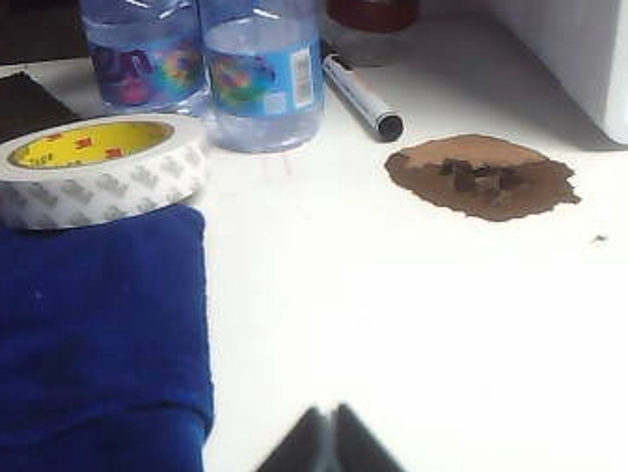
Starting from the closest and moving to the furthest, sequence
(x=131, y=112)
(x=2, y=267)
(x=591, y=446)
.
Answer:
(x=591, y=446) → (x=2, y=267) → (x=131, y=112)

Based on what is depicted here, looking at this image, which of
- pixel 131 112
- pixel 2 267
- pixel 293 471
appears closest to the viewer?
pixel 293 471

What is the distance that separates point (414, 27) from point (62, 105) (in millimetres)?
266

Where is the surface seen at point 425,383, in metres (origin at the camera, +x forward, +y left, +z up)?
(0.317, -0.042, -0.055)

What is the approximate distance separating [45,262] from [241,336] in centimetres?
9.3

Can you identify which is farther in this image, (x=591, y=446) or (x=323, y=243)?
(x=323, y=243)

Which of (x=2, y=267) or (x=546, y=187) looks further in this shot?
(x=546, y=187)

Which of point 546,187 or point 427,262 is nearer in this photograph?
point 427,262

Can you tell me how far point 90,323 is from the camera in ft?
1.08

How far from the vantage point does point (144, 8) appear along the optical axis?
1.519 feet

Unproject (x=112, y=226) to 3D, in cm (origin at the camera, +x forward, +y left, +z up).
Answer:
(38.6, 9.2, 0.4)

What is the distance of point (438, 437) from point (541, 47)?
1.029 ft

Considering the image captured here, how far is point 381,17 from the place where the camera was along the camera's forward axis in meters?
0.56

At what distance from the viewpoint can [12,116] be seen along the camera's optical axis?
522 mm

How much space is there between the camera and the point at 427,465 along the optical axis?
0.28 m

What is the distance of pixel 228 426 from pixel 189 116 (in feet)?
0.68

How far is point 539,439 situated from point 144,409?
0.14 meters

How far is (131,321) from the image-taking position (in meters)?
0.33

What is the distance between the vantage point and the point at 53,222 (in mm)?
392

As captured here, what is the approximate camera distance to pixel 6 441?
28.1 cm

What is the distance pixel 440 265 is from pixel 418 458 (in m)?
0.11

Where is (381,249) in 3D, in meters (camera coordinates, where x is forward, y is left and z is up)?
(0.392, -0.031, -0.006)

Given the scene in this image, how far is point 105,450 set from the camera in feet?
0.91
